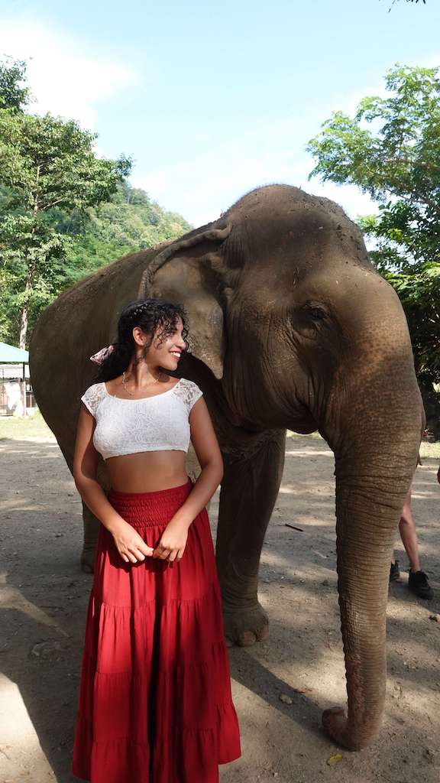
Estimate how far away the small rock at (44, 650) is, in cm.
367.4
